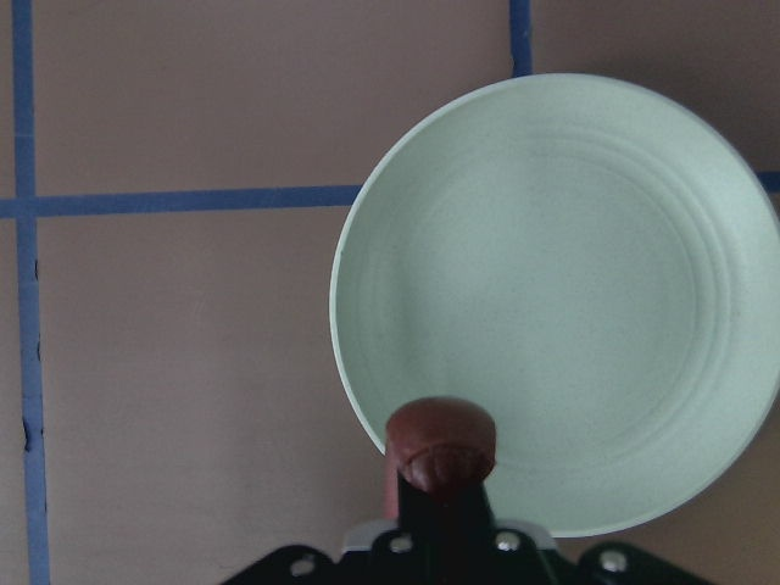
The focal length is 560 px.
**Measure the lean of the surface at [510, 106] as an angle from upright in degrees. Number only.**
44

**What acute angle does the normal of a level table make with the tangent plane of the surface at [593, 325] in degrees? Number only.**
90

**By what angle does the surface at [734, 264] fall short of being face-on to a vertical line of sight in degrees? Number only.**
39

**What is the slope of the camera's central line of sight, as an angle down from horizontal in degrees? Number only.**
88

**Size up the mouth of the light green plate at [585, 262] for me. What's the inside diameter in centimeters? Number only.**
19

